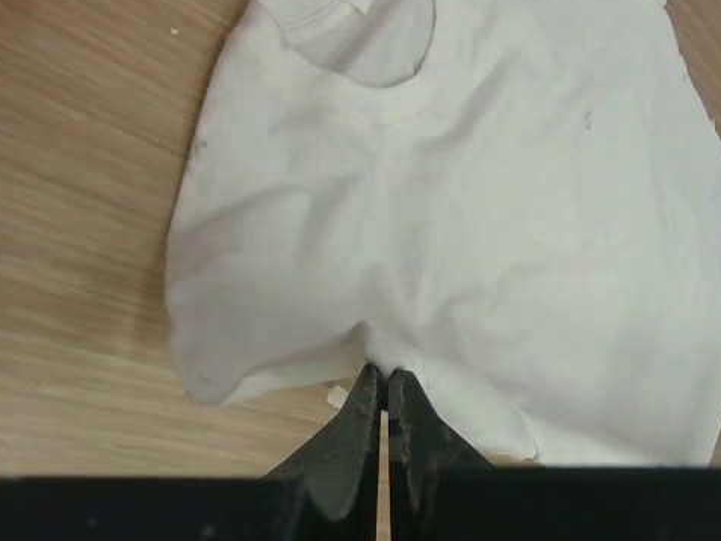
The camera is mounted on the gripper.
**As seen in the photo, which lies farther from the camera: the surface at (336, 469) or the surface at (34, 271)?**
The surface at (34, 271).

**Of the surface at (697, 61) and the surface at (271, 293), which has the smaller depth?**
The surface at (271, 293).

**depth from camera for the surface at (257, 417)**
13.0 inches.

